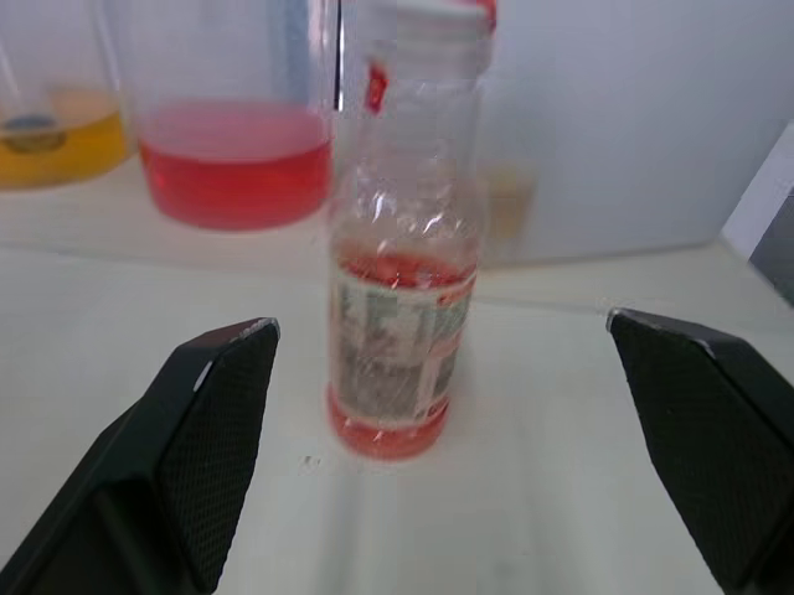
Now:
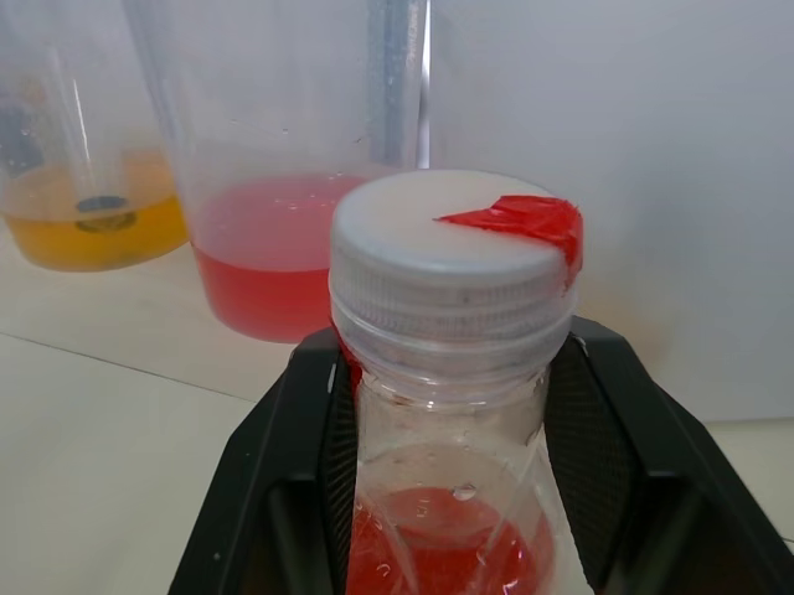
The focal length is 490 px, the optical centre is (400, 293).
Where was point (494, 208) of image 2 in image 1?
out of view
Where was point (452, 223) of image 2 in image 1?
out of view
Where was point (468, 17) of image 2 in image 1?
out of view
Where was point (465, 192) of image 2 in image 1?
out of view
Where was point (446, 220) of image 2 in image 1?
out of view
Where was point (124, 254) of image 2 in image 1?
[54, 175]
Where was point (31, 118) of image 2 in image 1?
out of view
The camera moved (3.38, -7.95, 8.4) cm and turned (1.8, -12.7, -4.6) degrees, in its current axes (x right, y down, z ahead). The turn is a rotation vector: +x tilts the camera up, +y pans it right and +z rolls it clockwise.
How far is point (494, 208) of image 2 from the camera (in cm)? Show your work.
Match in image 1: out of view, so can't triangulate
Estimated depth ≈ 7.2 cm
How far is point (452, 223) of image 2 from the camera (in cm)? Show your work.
Match in image 1: out of view, so can't triangulate
Estimated depth ≈ 7.0 cm
